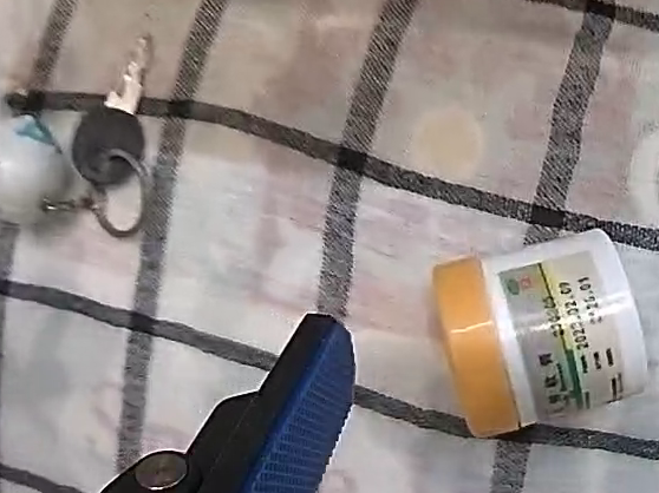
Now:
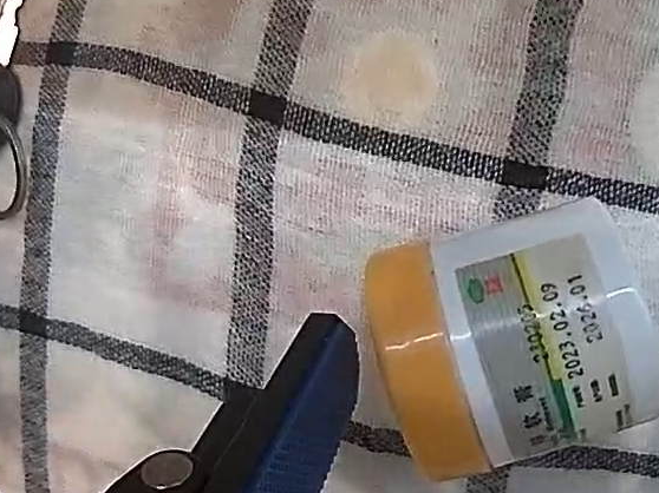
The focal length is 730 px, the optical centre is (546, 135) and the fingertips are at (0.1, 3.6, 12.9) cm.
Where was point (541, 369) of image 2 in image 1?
[558, 341]
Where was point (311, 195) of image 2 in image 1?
[383, 227]
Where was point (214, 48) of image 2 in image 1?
[310, 113]
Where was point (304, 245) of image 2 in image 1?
[376, 265]
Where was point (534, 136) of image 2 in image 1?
[555, 188]
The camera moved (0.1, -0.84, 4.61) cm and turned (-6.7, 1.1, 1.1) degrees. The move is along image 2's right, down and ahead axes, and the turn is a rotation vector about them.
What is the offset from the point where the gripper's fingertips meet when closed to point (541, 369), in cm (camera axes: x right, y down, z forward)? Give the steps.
Same point in image 1: (558, 341)
Lens distortion: small
Corrected for the turn = (558, 341) rotated by (6.7, -1.1, -1.1) degrees = (547, 251)
Shift in y = 251 - 369 = -118 px
Pixels from centre = 251 - 135 = 116 px
Depth = (focal length * move down - pixels from centre * move ahead) / shift = (730 * (-0.84) - 116 * 4.61) / (-118) = (-613.2 - 534.76) / (-118) = -1147.96 / (-118) = 9.7 cm
Right of the camera = (x - centre x) * depth / focal length = (541 - 546) * 9.7 / 730 = -0.1 cm
Down from the camera = (y - centre y) * depth / focal length = (369 - 135) * 9.7 / 730 = 3.1 cm
Offset = (right, down, depth) - fingertips = (-0.1, 3.1, 9.7) - (0.1, 3.6, 12.9) = (-0.2, -0.5, -3.2) cm
If I closed now, would that point be between the fingertips? maybe
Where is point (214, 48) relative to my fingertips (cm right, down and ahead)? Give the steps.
Same point in image 1: (310, 113)
Lens distortion: too large to triangulate
Depth by eye ≈ 13.6 cm
Right of the camera ≈ -6.7 cm
Down from the camera ≈ -1.8 cm
Offset = (right, down, depth) - fingertips = (-6.7, -1.8, 13.6) - (0.1, 3.6, 12.9) = (-6.8, -5.4, 0.7) cm
If I closed now, would that point be between the fingertips? no
